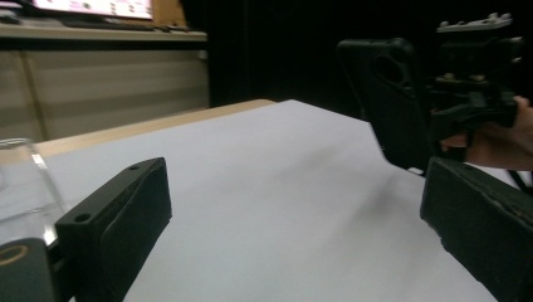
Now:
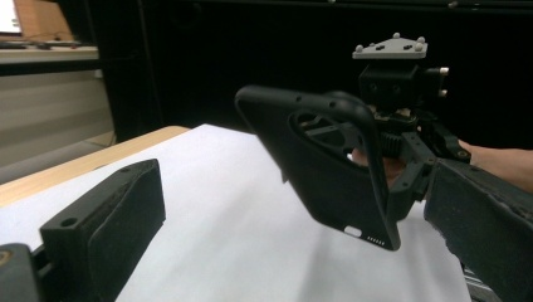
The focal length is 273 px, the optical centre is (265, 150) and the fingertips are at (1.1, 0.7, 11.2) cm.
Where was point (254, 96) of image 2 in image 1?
[349, 44]
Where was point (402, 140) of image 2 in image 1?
[468, 97]
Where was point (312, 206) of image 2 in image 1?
[384, 148]
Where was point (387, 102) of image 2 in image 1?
[462, 68]
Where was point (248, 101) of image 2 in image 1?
[345, 47]
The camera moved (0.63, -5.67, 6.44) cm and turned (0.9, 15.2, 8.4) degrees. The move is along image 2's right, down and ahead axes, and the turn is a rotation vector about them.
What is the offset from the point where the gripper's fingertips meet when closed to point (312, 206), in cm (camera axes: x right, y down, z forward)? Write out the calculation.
In image 1: (384, 148)
Lens distortion: small
Without the rotation = (384, 148) rotated by (-0.9, -15.2, -8.4) degrees = (304, 141)
Shift in y = 141 - 206 = -65 px
Pixels from centre = 141 - 150 = -9 px
Depth = (focal length * move down - pixels from centre * move ahead) / shift = (273 * (-5.67) - (-9) * 6.44) / (-65) = (-1547.91 - (-57.96)) / (-65) = -1489.95 / (-65) = 22.9 cm
Right of the camera = (x - centre x) * depth / focal length = (312 - 265) * 22.9 / 273 = 3.9 cm
Down from the camera = (y - centre y) * depth / focal length = (206 - 150) * 22.9 / 273 = 4.7 cm
Offset = (right, down, depth) - fingertips = (3.9, 4.7, 22.9) - (1.1, 0.7, 11.2) = (2.8, 4.0, 11.7) cm
Would the fingertips close on that exact spot? no
